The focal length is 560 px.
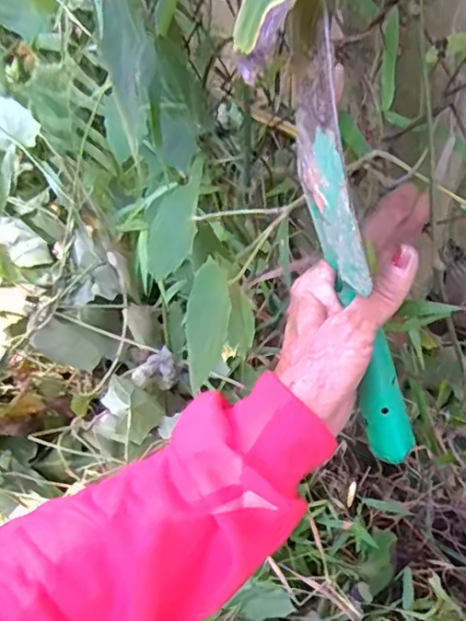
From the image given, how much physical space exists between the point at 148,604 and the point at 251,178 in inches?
12.13

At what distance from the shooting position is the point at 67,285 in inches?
29.83

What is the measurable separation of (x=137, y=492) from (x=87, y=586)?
0.047 meters

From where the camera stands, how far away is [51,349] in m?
0.720

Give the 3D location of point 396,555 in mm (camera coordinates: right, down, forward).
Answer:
(204, 307, 652)

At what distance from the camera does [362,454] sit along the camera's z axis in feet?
2.319

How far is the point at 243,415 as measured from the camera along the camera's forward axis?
0.272 metres

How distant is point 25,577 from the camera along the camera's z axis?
0.251m

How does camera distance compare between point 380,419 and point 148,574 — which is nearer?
point 148,574

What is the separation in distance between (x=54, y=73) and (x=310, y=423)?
22.77 inches

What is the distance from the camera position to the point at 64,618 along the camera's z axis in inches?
9.80

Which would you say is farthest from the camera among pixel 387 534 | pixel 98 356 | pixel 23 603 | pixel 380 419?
pixel 98 356

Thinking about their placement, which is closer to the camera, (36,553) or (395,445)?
(36,553)

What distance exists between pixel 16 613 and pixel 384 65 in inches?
13.80

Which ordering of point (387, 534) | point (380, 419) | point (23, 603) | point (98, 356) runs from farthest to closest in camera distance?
1. point (98, 356)
2. point (387, 534)
3. point (380, 419)
4. point (23, 603)

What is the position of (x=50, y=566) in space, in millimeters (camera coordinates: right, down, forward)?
(-83, 117, 253)

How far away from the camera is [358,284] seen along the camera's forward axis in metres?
0.258

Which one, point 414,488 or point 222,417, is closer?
point 222,417

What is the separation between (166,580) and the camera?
0.859 feet

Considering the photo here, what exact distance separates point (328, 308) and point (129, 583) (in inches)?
6.42

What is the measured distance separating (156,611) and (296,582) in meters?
0.351

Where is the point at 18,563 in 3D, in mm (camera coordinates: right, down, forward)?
(-96, 115, 253)

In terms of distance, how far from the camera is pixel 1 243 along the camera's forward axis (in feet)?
2.889
